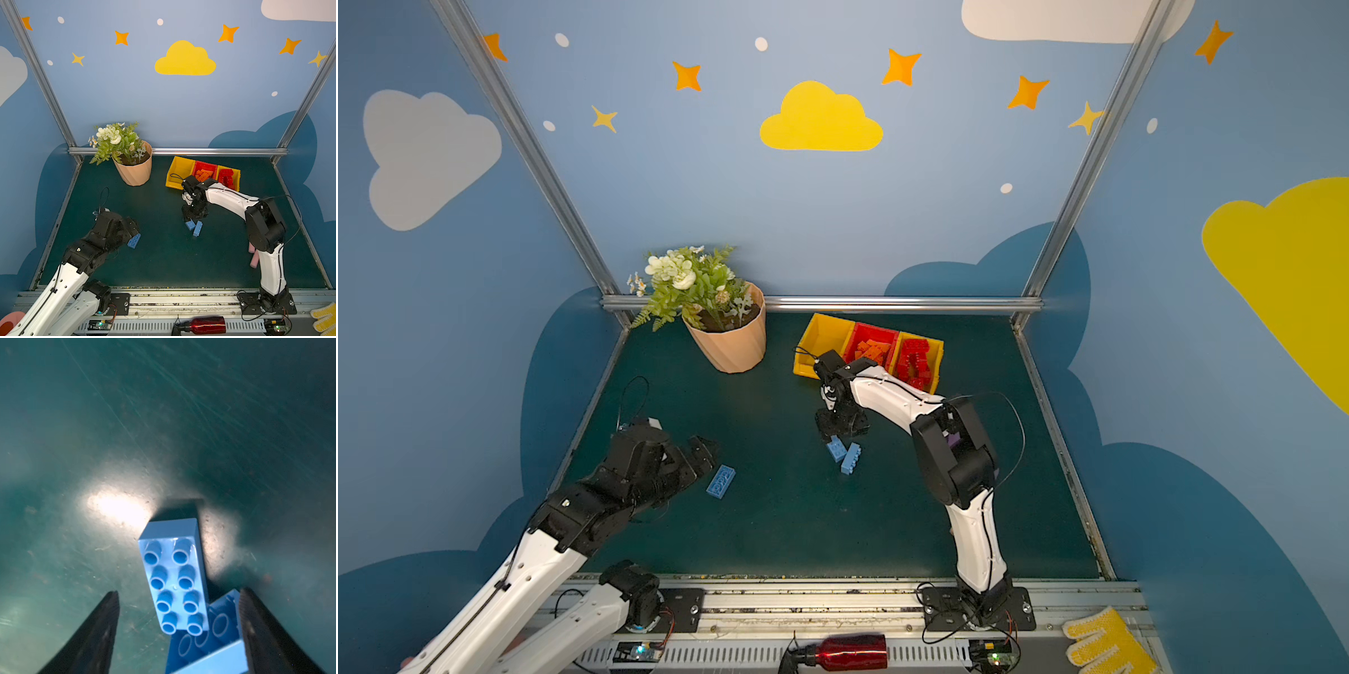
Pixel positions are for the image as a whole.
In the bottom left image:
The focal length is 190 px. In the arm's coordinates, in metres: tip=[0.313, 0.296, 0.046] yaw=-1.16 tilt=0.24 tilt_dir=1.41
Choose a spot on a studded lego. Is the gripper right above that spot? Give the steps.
Studded lego: at (175, 576)
Where the gripper would land: (174, 582)
Offset right in the image ≈ 0.001 m
Offset up in the image ≈ 0.004 m
Image right, in the arm's axes = (cos(yaw), sin(yaw)) = (cos(-1.16), sin(-1.16)) = (0.399, -0.917)
Image up, in the arm's axes = (-sin(yaw), cos(yaw)) = (0.917, 0.399)
Move = offset right × image right + offset up × image up = 0.001 × (0.399, -0.917) + 0.004 × (0.917, 0.399) = (0.004, 0.001) m
Goal = tip + move = (0.313, 0.296) + (0.004, 0.001) = (0.317, 0.297) m
Distance to move = √(0.004² + 0.001²) = 0.004 m
Lined up (within 0.02 m)? 0.004 < 0.02, so yes
